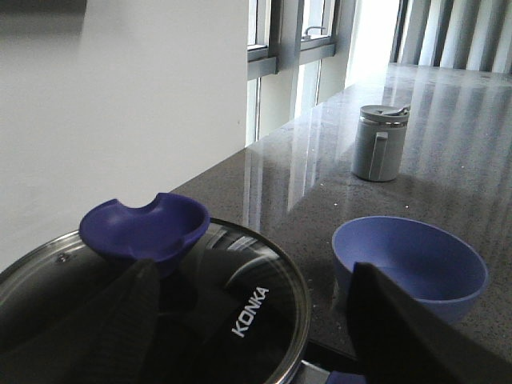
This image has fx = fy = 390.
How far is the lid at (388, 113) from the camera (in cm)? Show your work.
Real size ≈ 8.3 cm
Endpoints: (361, 113), (409, 114)
Size in pixels = √((409 − 361)² + (114 − 113)²) = 48 px
Depth = focal length × real size ÷ size in pixels = 390 × 8.3 ÷ 48 = 67.4 cm
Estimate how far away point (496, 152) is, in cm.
90.1
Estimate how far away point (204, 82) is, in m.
0.663
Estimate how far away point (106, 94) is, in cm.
48.5
